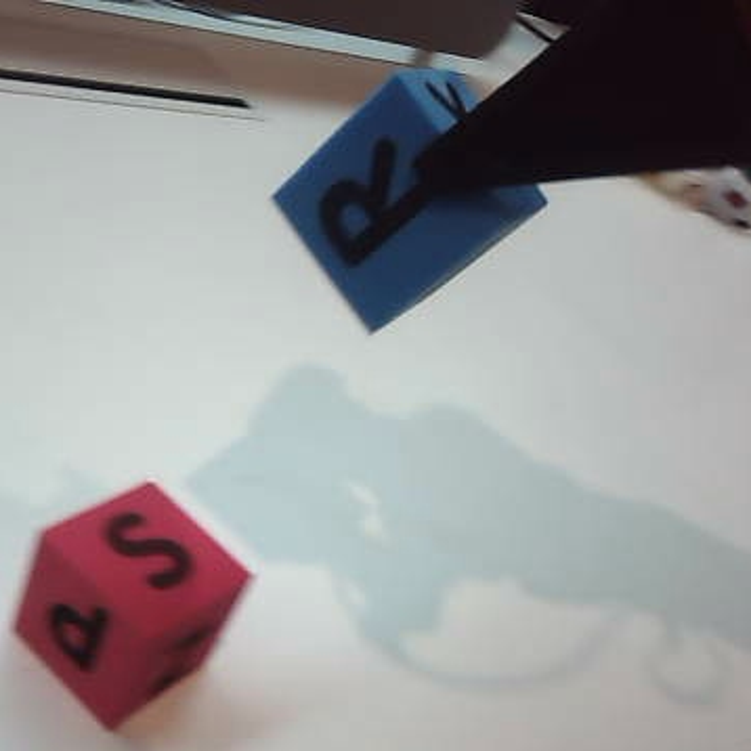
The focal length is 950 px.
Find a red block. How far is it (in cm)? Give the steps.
Location: (131, 601)
Edges: (51, 668), (197, 523)
Span in the image = sqrt((197 - 51)**2 + (668 - 523)**2) = 206 px
Actual span ~ 7.0 cm
Distance from the camera = focal length * actual span / span in the image = 950 * 7.0 / 206 = 32.3 cm
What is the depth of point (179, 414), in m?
0.46
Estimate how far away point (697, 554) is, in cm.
53.6
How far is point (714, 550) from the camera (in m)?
0.54
